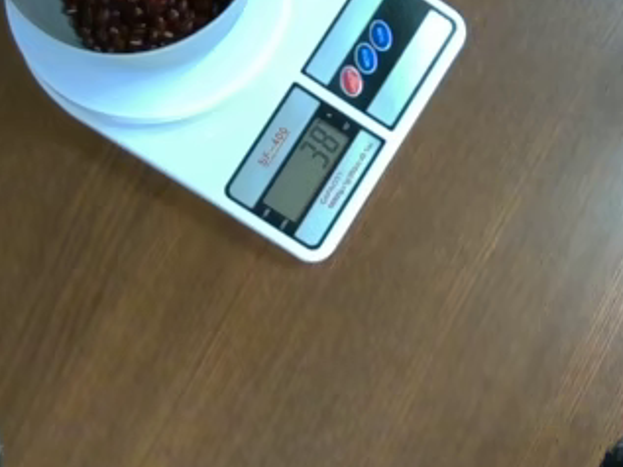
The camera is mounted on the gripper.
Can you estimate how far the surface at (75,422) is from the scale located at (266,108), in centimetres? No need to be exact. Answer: 19 cm or so.
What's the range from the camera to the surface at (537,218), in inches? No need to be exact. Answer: Roughly 13 in.
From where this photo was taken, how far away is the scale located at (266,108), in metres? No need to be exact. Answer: 0.32 m.
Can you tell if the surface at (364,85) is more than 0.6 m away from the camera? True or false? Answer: false
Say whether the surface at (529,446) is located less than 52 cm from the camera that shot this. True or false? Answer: true
